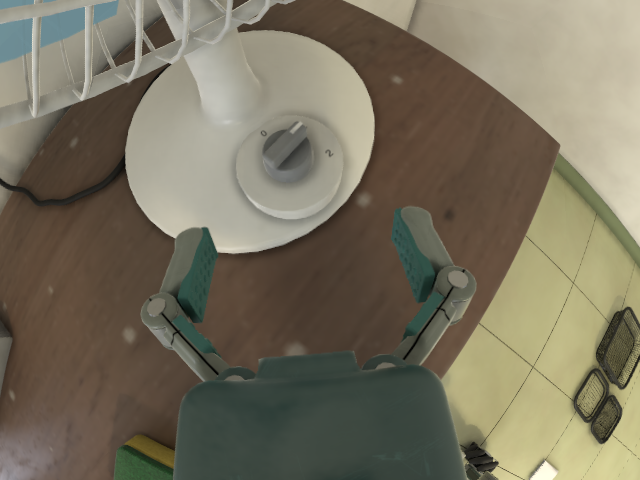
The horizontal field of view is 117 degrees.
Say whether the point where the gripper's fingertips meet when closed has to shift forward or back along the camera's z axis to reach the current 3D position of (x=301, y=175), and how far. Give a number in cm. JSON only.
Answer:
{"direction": "forward", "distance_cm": 6.8}

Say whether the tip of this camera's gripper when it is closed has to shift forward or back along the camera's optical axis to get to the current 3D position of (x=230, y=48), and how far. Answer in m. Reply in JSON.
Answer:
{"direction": "forward", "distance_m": 0.022}

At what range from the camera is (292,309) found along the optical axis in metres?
0.214

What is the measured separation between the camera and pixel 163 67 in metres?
0.255

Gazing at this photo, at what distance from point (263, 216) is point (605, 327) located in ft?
5.262

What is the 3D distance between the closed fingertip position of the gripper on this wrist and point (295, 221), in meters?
0.090

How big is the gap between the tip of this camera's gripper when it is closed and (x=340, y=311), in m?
0.110

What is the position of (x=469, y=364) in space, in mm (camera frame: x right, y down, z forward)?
(527, 439, 959)

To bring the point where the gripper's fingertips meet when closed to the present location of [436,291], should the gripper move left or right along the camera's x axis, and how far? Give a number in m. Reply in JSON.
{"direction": "right", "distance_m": 0.042}

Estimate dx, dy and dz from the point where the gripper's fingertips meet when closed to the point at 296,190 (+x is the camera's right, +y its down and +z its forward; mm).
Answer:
(-8, -27, 72)

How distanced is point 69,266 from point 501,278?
0.368 meters

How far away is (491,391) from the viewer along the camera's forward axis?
3.075 feet

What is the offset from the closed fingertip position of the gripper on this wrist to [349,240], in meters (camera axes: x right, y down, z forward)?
(0.028, 0.004, 0.103)

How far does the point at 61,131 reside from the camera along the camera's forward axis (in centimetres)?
24.3

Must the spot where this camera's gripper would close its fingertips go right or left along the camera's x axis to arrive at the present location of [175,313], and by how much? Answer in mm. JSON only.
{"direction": "left", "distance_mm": 37}

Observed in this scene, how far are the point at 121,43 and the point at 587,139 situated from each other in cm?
140.9

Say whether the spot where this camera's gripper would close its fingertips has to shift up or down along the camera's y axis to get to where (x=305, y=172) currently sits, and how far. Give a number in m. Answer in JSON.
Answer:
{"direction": "up", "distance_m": 0.037}

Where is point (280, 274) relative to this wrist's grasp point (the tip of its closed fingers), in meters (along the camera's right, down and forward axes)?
(-0.021, 0.028, 0.098)

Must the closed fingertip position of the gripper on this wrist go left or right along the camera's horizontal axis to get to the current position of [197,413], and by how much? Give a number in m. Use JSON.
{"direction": "left", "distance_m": 0.017}

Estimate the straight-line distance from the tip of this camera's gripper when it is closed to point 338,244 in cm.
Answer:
10.5
